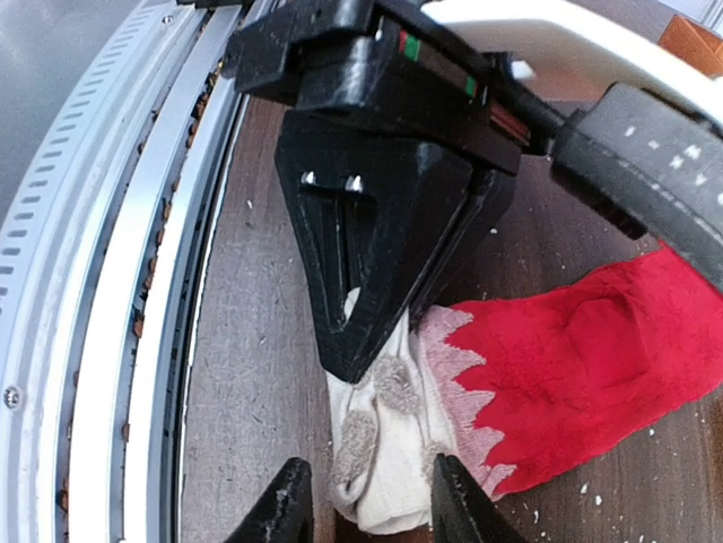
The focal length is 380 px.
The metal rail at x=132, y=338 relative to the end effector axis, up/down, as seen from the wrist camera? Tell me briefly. Looks like 0.6 cm up.
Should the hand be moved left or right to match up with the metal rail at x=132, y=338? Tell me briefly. Left, as far as I can tell.
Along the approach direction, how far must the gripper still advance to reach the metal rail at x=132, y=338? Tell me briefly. About 5.1 cm.
